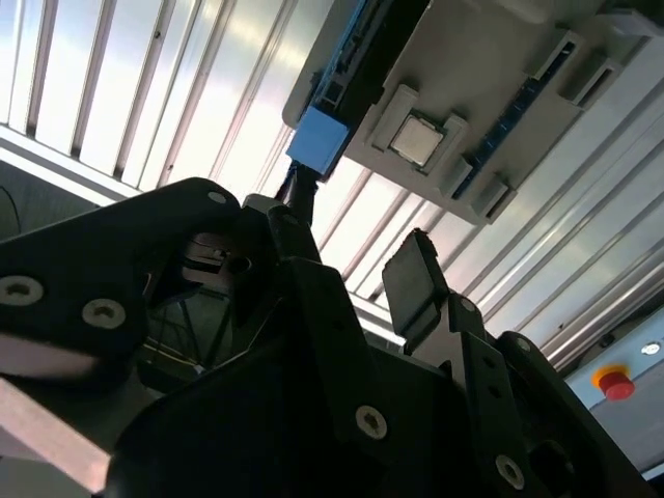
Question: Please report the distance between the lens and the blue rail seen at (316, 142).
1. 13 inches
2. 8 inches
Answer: 2

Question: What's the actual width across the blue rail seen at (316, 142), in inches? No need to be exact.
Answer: 1 inch

